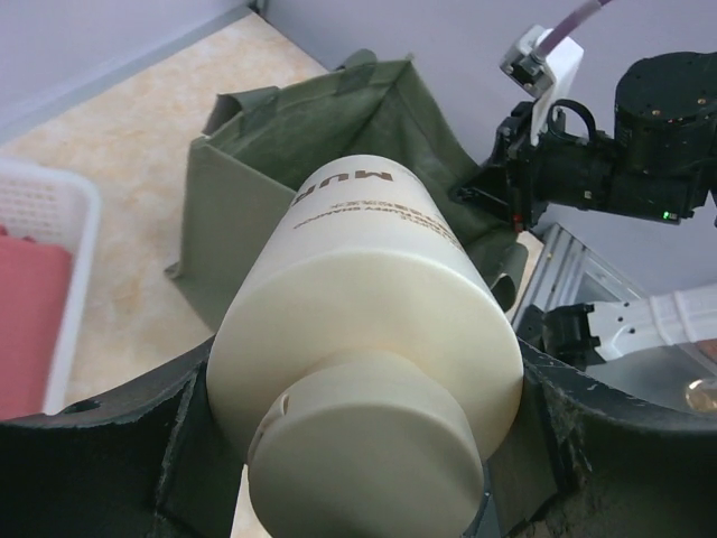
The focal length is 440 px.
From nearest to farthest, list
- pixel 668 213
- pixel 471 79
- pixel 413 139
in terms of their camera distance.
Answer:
pixel 668 213
pixel 413 139
pixel 471 79

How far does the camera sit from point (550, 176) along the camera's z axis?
13.93 inches

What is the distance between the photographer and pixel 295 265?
0.282ft

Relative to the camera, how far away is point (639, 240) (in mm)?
796

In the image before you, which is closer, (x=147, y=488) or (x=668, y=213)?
(x=147, y=488)

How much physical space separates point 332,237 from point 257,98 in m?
0.275

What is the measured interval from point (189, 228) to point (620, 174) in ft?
1.170

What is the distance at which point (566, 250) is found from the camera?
33.05 inches

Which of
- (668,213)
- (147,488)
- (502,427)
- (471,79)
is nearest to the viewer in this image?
(147,488)

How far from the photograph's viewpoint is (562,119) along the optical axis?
0.365 metres

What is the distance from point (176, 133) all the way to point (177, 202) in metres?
0.118

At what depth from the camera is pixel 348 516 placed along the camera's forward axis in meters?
0.079

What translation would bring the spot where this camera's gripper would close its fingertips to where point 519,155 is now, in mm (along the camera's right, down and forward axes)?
(120, -108, 191)

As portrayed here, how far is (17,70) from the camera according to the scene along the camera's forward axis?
0.526 metres

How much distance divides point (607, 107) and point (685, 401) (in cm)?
54.3

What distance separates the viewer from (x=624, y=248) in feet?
2.698

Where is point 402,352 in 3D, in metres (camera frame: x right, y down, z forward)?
(0.008, 0.017, 0.090)

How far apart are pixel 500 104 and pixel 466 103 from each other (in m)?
0.061

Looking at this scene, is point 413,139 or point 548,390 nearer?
point 548,390

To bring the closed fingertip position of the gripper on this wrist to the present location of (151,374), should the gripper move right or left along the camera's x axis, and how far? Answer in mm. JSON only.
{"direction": "left", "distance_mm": 46}

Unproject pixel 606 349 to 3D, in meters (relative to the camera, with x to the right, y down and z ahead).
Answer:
(0.304, 0.099, 0.543)

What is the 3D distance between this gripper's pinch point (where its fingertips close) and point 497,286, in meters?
0.302

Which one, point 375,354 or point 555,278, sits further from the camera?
point 555,278

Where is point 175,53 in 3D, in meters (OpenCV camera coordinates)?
(-0.305, -0.350, 0.700)

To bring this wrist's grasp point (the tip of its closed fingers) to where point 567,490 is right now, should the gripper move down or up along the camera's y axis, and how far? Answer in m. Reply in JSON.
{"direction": "down", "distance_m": 0.020}

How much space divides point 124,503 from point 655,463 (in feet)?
0.244

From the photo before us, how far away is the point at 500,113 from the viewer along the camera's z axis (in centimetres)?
76.5
